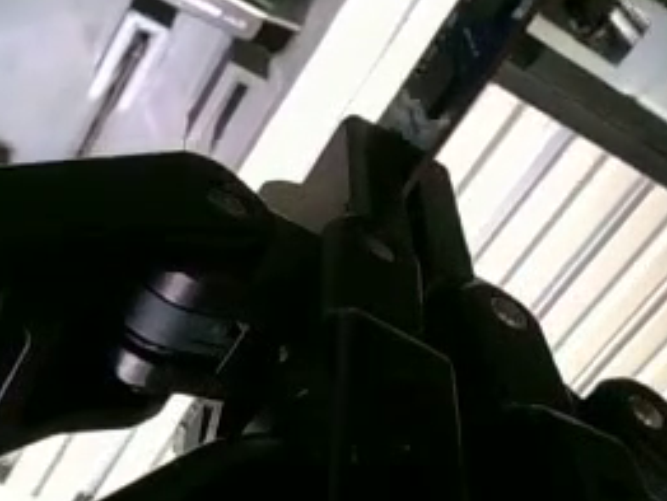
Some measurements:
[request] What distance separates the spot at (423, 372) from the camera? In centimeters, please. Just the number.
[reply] 9.5
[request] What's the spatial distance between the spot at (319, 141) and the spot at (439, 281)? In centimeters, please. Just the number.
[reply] 25.6
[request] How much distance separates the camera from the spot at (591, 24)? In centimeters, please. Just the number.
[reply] 17.5
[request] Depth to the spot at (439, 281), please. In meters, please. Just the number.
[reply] 0.122
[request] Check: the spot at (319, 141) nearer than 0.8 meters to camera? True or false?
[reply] True.
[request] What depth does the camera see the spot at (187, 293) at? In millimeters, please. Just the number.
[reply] 104
